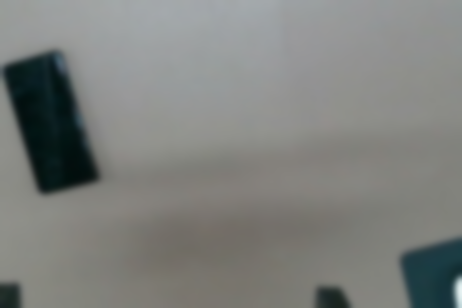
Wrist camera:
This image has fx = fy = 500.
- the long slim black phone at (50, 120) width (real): 7 cm
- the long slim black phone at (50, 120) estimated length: 16 cm
